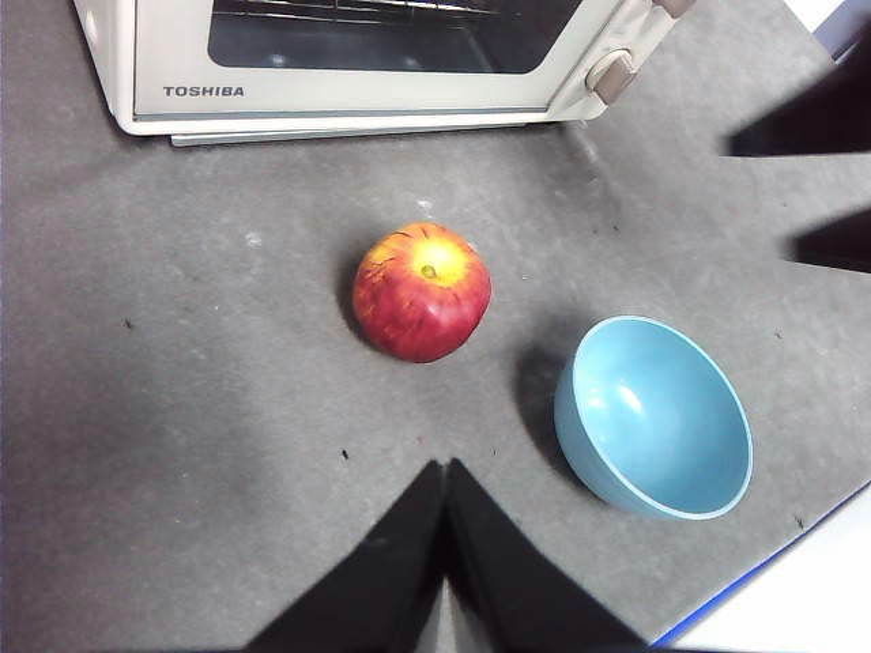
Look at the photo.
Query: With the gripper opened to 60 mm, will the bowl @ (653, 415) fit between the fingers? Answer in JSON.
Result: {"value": false}
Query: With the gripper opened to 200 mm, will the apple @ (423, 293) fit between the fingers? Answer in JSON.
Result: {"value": true}
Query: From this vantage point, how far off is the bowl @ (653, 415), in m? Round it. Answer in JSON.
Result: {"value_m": 0.40}
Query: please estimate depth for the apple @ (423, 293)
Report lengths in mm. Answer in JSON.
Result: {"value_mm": 315}
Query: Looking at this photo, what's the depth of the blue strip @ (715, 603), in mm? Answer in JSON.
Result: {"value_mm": 371}
